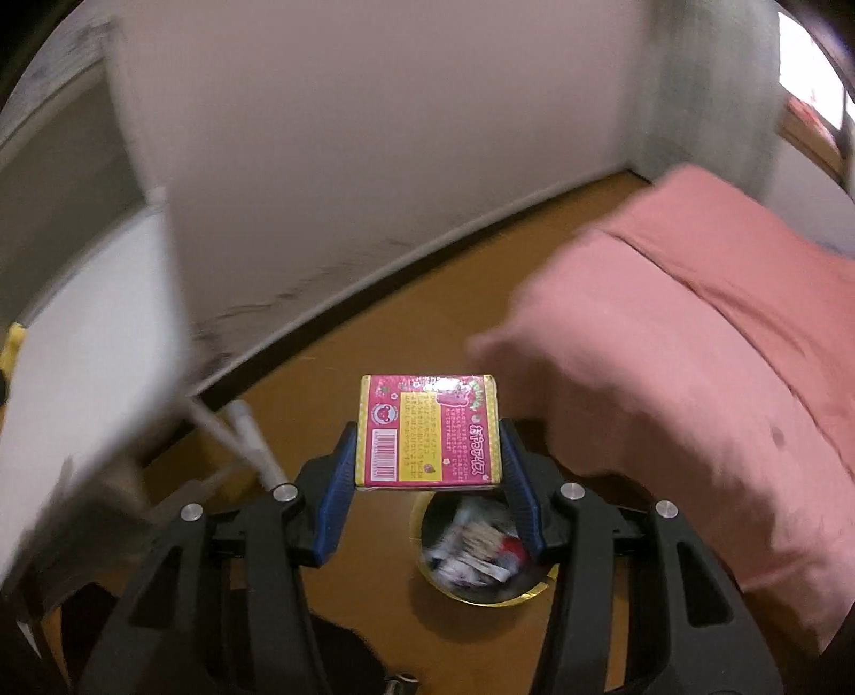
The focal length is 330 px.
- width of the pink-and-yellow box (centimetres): 5.2
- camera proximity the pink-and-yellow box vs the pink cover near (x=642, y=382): pink-and-yellow box
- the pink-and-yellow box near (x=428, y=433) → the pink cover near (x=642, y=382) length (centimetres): 37.2
